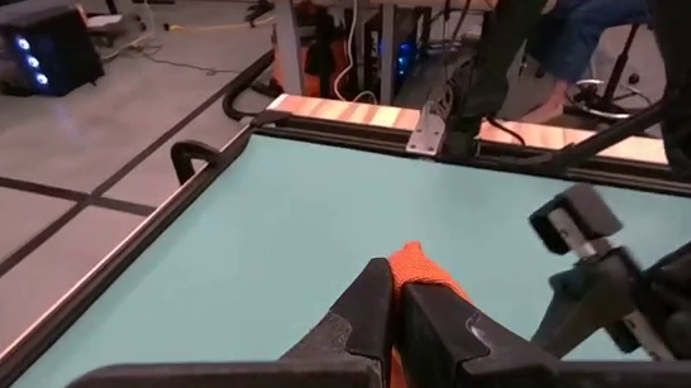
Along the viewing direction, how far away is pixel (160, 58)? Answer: 137.0 in.
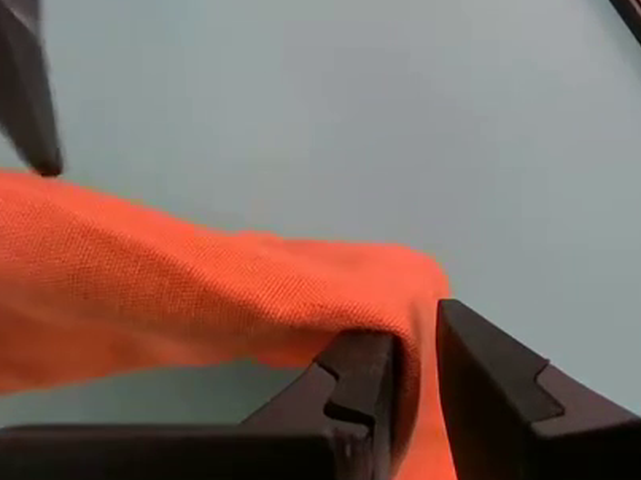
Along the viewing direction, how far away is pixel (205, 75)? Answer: 14.1 in.
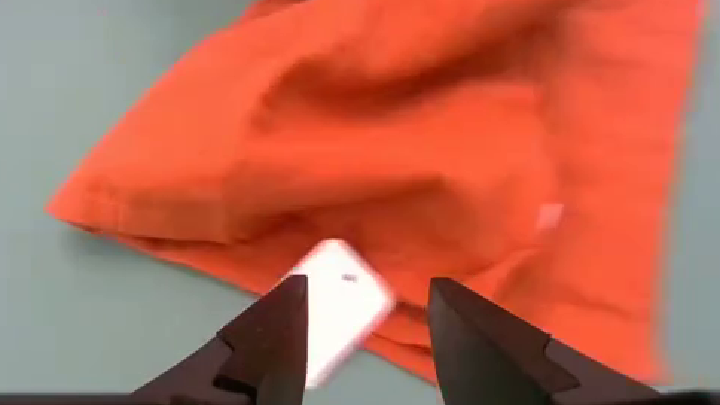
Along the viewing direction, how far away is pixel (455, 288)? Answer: 3.8 in.
